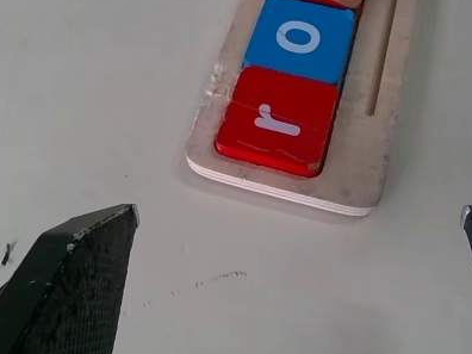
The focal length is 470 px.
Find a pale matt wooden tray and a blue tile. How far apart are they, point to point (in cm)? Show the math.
Pale matt wooden tray: at (347, 187), depth ≈ 13.7 cm
Blue tile: at (299, 38), depth ≈ 15.1 cm
Offset in the image plane ≈ 5.0 cm
Depth offset = 15.1 − 13.7 = 1.4 cm
Total distance = √(offset in the image plane² + depth offset²) = √(5.0² + 1.4²) = 5.2 cm
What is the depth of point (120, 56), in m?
0.161
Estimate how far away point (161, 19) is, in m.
0.167
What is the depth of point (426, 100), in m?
0.153
